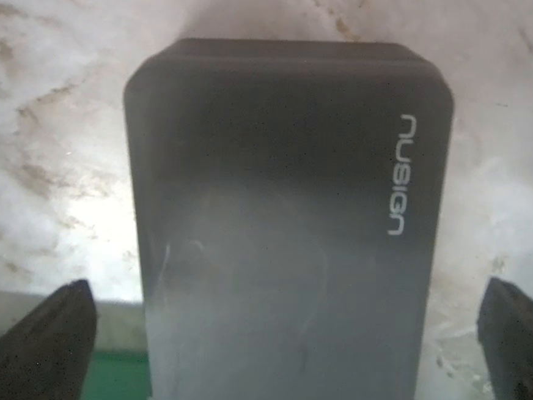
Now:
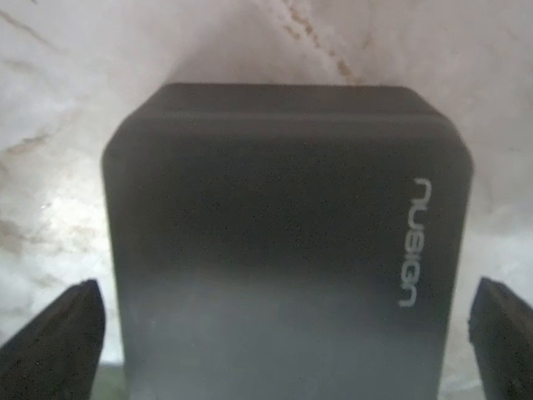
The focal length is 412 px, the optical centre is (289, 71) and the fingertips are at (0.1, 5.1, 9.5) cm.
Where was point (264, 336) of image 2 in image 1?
[267, 261]
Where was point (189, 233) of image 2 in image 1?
[201, 163]
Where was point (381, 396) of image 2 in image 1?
[373, 321]
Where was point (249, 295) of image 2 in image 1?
[253, 223]
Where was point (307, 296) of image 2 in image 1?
[305, 224]
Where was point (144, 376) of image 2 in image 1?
[161, 296]
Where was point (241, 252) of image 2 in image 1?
[247, 182]
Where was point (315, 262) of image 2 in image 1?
[312, 192]
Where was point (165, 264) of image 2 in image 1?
[180, 192]
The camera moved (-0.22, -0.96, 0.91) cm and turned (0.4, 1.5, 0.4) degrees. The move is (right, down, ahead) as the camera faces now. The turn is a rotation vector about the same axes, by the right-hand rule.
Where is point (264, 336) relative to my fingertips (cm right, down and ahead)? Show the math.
Same point in image 1: (267, 261)
Lens distortion: small
Without the rotation = (267, 261) rotated by (-0.4, -1.5, -0.4) degrees = (257, 265)
Parallax in y = 265 - 336 = -71 px
Pixels from centre = 265 - 71 = 194 px
Depth = (focal length · move down - pixels from centre · move ahead) / parallax = (412 · (-0.96) - 194 · 0.91) / (-71) = (-395.52 - 176.54) / (-71) = -572.06 / (-71) = 8.1 cm
Right of the camera ≈ -0.5 cm
Down from the camera ≈ 4.8 cm
From the fingertips = (right, down, depth) - fingertips = (-0.5, 4.8, 8.1) - (0.1, 5.1, 9.5) = (-0.6, -0.3, -1.4) cm
Would the fingertips close on that exact spot? yes
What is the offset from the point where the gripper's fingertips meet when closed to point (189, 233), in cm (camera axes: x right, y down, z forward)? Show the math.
Same point in image 1: (201, 163)
Lens distortion: small
Without the rotation = (201, 163) rotated by (-0.4, -1.5, -0.4) degrees = (190, 167)
Parallax in y = 167 - 233 = -66 px
Pixels from centre = 167 - 71 = 96 px
Depth = (focal length · move down - pixels from centre · move ahead) / parallax = (412 · (-0.96) - 96 · 0.91) / (-66) = (-395.52 - 87.36) / (-66) = -482.88 / (-66) = 7.3 cm
Right of the camera ≈ -1.8 cm
Down from the camera ≈ 2.7 cm
From the fingertips = (right, down, depth) - fingertips = (-1.8, 2.7, 7.3) - (0.1, 5.1, 9.5) = (-1.9, -2.4, -2.2) cm
Would the fingertips close on that exact spot? no
